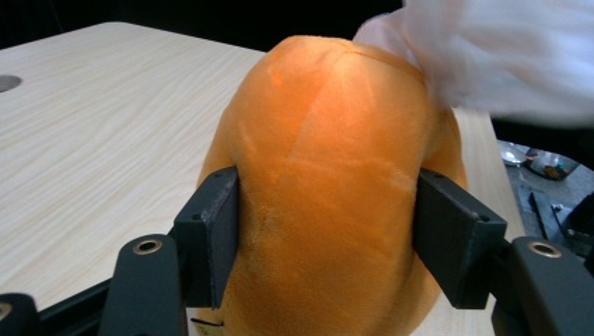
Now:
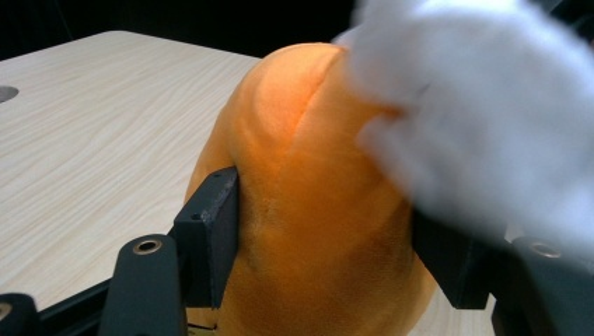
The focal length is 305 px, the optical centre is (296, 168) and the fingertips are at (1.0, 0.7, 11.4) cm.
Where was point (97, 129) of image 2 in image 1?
[105, 118]
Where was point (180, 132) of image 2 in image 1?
[188, 121]
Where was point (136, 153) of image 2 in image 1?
[146, 141]
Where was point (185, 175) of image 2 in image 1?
[196, 164]
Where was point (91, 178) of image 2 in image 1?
[102, 166]
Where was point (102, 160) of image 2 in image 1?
[113, 148]
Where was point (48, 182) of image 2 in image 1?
[59, 170]
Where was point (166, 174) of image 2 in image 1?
[177, 162]
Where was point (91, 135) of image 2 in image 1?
[100, 123]
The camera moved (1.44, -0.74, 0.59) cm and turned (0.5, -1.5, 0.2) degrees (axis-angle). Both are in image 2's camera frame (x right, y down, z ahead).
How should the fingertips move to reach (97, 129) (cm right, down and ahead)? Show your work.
Match in image 1: (105, 118)
Lens distortion: small
With the camera's turn undone = (105, 118) rotated by (-0.5, 1.5, -0.2) degrees = (116, 122)
Shift in x = 116 - 97 = 19 px
Pixels from centre = 116 - 296 = -180 px
Depth = (focal length * move right - pixels from centre * move ahead) / shift = (305 * 1.44 - (-180) * 0.59) / 19 = (439.2 - (-106.2)) / 19 = 545.4 / 19 = 28.7 cm
Right of the camera ~ -19.0 cm
Down from the camera ~ -3.7 cm
Offset = (right, down, depth) - fingertips = (-19.0, -3.7, 28.7) - (1.0, 0.7, 11.4) = (-20.0, -4.4, 17.3) cm
Between the fingers? no
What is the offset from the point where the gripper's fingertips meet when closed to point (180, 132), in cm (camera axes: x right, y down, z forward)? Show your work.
Match in image 1: (188, 121)
Lens distortion: small
With the camera's turn undone = (188, 121) rotated by (-0.5, 1.5, -0.2) degrees = (197, 124)
Shift in x = 197 - 180 = 17 px
Pixels from centre = 197 - 296 = -99 px
Depth = (focal length * move right - pixels from centre * move ahead) / shift = (305 * 1.44 - (-99) * 0.59) / 17 = (439.2 - (-58.41)) / 17 = 497.61 / 17 = 29.3 cm
Right of the camera = (x - centre x) * depth / focal length = (180 - 296) * 29.3 / 305 = -11.1 cm
Down from the camera = (y - centre y) * depth / focal length = (132 - 168) * 29.3 / 305 = -3.5 cm
Offset = (right, down, depth) - fingertips = (-11.1, -3.5, 29.3) - (1.0, 0.7, 11.4) = (-12.1, -4.2, 17.9) cm
Between the fingers? no
